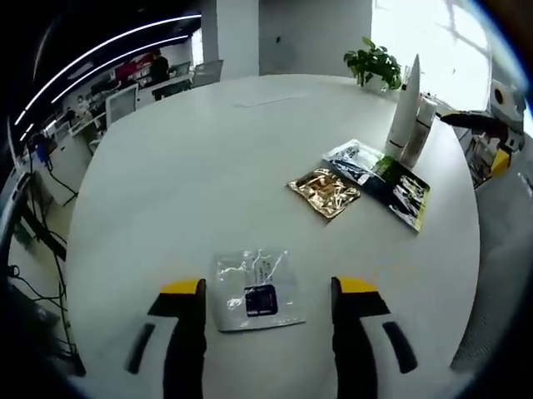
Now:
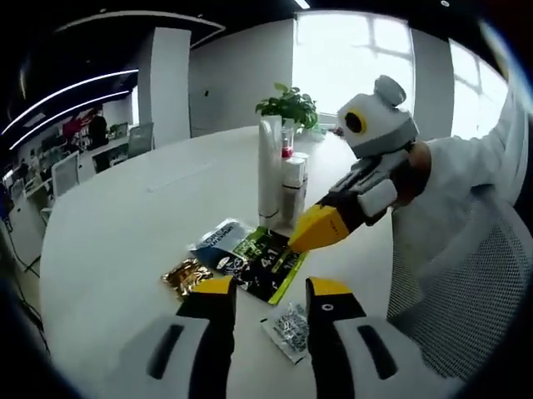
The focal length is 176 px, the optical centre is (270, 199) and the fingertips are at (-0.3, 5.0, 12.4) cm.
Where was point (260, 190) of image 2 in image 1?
[397, 121]
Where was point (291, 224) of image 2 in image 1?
[412, 159]
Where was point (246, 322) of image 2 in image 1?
[396, 244]
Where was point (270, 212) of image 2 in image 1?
[403, 143]
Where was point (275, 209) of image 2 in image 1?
[407, 141]
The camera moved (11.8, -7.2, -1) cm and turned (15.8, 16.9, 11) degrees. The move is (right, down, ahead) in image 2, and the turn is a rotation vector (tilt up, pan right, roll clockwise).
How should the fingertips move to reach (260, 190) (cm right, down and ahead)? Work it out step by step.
In image 1: (397, 121)
Lens distortion: too large to triangulate
Depth: about 26.4 cm
Right of the camera = (x - centre x) * depth / focal length = (260 - 270) * 26.4 / 176 = -1.5 cm
Down from the camera = (y - centre y) * depth / focal length = (190 - 199) * 26.4 / 176 = -1.3 cm
Offset = (right, down, depth) - fingertips = (-1.5, -1.3, 26.4) - (-0.3, 5.0, 12.4) = (-1.2, -6.3, 14.0) cm
If I closed now, would that point be between the fingertips? no
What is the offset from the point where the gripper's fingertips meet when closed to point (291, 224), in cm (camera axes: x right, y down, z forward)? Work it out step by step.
In image 1: (412, 159)
Lens distortion: too large to triangulate
Depth: about 30.0 cm
Right of the camera = (x - centre x) * depth / focal length = (291 - 270) * 30.0 / 176 = 3.6 cm
Down from the camera = (y - centre y) * depth / focal length = (224 - 199) * 30.0 / 176 = 4.3 cm
Offset = (right, down, depth) - fingertips = (3.6, 4.3, 30.0) - (-0.3, 5.0, 12.4) = (3.9, -0.7, 17.6) cm
If I closed now, would that point be between the fingertips? no
